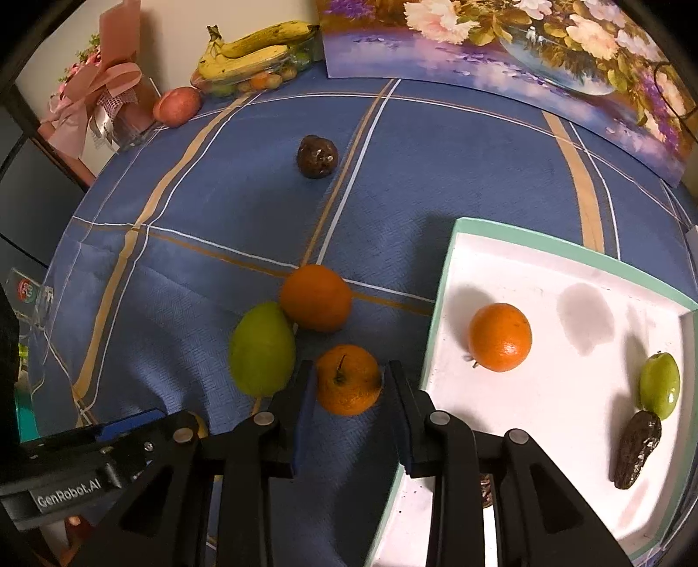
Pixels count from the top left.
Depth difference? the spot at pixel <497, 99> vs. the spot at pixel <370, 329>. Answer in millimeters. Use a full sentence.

From the camera, the spot at pixel <497, 99> is more distant than the spot at pixel <370, 329> by 63 millimetres.

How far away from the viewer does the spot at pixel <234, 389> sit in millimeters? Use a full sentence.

The spot at pixel <234, 389> appears at a camera distance of 148 millimetres.

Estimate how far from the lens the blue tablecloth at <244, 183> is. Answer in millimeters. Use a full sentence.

The estimated depth of the blue tablecloth at <244, 183> from the camera is 208 millimetres.

